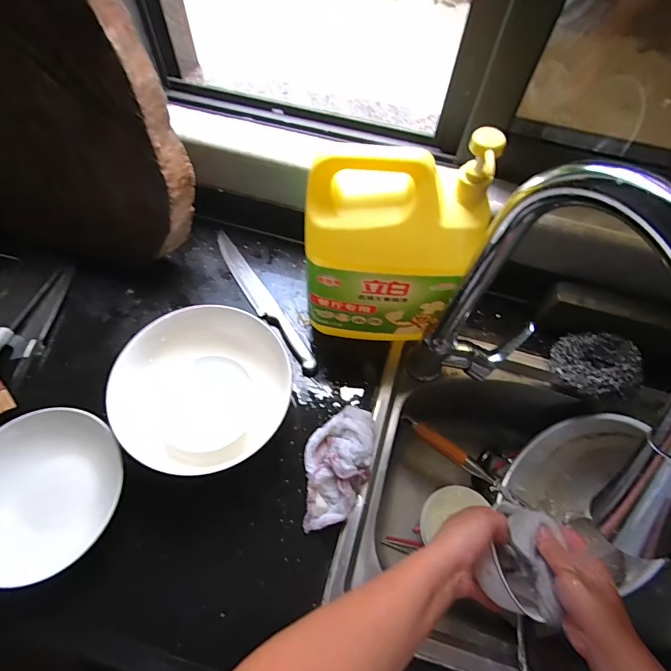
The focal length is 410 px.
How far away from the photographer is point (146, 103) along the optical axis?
0.44 m

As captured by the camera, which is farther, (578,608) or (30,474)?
(30,474)

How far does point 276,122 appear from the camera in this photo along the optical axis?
0.59 m

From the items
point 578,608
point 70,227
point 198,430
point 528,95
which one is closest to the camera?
point 578,608

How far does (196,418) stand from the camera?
485 millimetres

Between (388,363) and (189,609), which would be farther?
(388,363)

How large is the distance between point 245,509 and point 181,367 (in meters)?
0.19

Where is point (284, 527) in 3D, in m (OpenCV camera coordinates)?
(-0.060, 0.226, 0.478)

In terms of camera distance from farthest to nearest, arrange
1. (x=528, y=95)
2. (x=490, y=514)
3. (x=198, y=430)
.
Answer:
(x=528, y=95)
(x=198, y=430)
(x=490, y=514)

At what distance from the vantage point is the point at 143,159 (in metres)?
0.47

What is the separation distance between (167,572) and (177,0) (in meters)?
0.76

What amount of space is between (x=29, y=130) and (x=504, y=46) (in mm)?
548

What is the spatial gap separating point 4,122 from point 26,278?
0.23m

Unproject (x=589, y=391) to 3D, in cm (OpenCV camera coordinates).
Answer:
(34.4, 7.6, 55.1)

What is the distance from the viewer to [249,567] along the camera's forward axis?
1.472ft

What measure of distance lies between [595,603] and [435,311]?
0.33 meters

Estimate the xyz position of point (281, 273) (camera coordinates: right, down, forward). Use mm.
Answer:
(-85, -98, 641)

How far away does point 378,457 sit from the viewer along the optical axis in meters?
0.53

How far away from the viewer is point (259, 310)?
0.60 meters

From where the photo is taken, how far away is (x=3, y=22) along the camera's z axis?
0.40 m

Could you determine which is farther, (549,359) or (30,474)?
(549,359)

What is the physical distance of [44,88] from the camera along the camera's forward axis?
1.423 ft

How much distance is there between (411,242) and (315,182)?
11.4 centimetres
